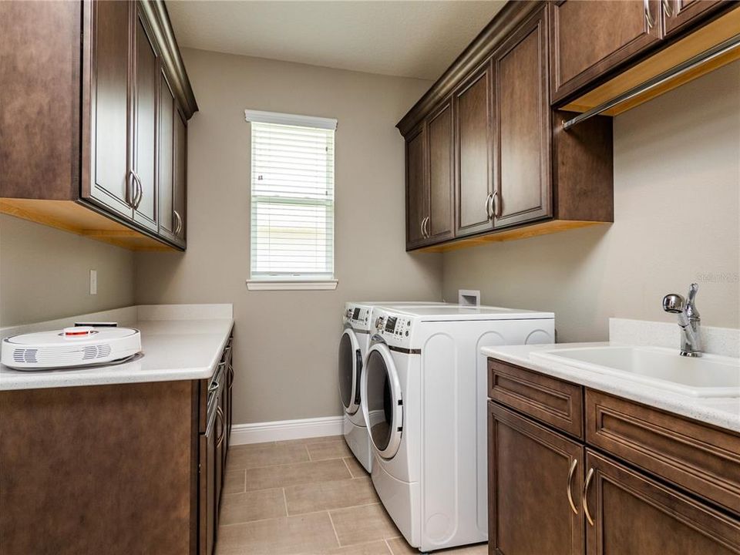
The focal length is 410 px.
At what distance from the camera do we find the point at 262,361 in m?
3.12

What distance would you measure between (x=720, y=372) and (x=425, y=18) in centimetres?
252

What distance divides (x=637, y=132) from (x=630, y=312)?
78cm

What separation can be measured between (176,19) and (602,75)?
102 inches

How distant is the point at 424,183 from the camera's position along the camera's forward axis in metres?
3.05

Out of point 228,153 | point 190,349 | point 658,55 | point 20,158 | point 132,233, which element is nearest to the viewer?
point 20,158

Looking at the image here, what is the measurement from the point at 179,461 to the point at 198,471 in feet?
0.30

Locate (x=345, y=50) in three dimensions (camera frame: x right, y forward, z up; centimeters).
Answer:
(-18, 301, 169)

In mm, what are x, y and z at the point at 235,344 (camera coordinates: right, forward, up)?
(-1015, 3061, -504)

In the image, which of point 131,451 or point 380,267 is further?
point 380,267

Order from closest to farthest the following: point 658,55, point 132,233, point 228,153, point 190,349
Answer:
1. point 658,55
2. point 190,349
3. point 132,233
4. point 228,153

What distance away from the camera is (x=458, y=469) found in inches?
73.7

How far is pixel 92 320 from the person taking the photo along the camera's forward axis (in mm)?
2028

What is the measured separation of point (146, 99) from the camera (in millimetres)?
1781

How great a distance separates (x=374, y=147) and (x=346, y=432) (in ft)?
7.46

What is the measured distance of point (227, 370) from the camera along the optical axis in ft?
7.62

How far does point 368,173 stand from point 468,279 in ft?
3.94

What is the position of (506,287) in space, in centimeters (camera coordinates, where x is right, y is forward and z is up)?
(91, 269, -6)

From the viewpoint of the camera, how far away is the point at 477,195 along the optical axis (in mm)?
2344

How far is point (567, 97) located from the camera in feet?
5.51

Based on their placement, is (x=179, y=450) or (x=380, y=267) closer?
(x=179, y=450)

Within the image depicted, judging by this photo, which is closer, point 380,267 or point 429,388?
point 429,388

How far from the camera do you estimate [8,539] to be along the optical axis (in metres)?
1.14
